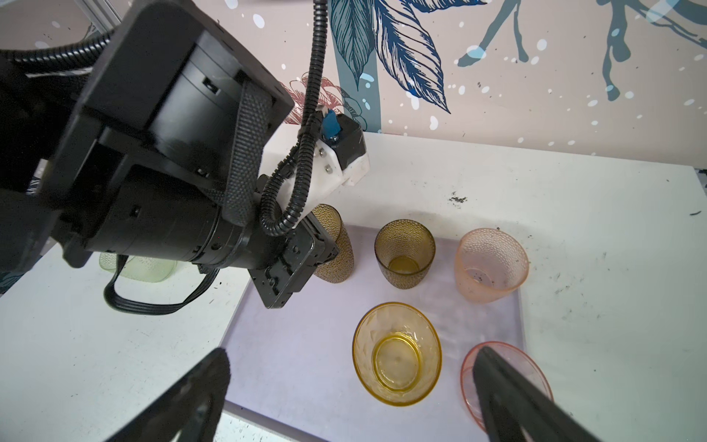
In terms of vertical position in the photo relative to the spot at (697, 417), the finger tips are further up.
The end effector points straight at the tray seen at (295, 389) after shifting 68 millimeters left and 232 millimeters down.
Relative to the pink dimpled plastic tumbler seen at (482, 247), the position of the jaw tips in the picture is lower.
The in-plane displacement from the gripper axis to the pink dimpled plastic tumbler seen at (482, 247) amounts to 171 millimeters right and 90 millimeters down.
